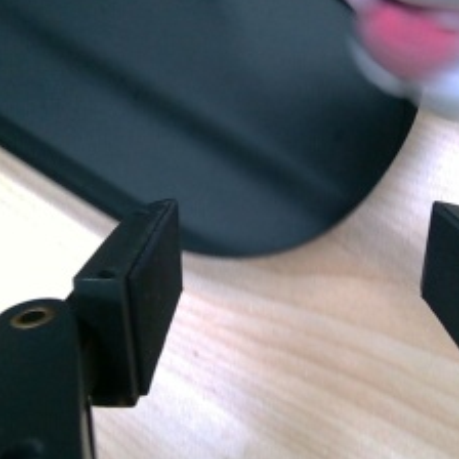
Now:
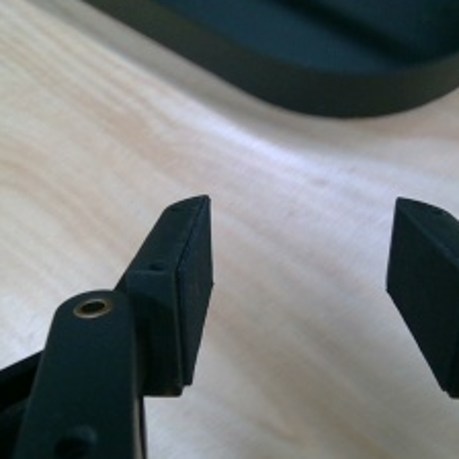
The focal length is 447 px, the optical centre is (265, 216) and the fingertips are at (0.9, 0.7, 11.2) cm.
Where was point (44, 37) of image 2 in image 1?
out of view
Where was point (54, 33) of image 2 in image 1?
out of view
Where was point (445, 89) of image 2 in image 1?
[336, 218]
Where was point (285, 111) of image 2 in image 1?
[188, 254]
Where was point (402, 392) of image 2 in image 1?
out of view
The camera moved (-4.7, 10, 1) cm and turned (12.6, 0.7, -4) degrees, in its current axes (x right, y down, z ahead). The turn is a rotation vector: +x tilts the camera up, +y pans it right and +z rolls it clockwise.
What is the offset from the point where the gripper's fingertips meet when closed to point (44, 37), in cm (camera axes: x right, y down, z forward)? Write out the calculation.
In image 1: out of view, so can't triangulate
Depth by eye ≈ 20.4 cm
Right of the camera ≈ -10.2 cm
Down from the camera ≈ -8.3 cm
From the fingertips = (right, down, depth) - fingertips = (-10.2, -8.3, 20.4) - (0.9, 0.7, 11.2) = (-11.1, -9.0, 9.2) cm
Between the fingers? no
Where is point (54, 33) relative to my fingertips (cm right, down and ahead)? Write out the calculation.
In image 1: out of view, so can't triangulate
Depth by eye ≈ 20.4 cm
Right of the camera = (x - centre x) · depth / focal length = (54 - 265) · 20.4 / 447 = -9.6 cm
Down from the camera = (y - centre y) · depth / focal length = (33 - 216) · 20.4 / 447 = -8.4 cm
From the fingertips = (right, down, depth) - fingertips = (-9.6, -8.4, 20.4) - (0.9, 0.7, 11.2) = (-10.5, -9.1, 9.2) cm
Between the fingers? no
